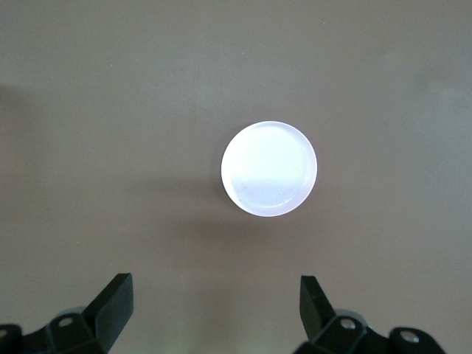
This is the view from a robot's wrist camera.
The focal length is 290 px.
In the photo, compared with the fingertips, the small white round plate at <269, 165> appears higher.
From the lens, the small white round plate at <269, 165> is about 56.2 cm away.
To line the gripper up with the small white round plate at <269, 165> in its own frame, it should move 7.7 cm to the right and 3.8 cm up.
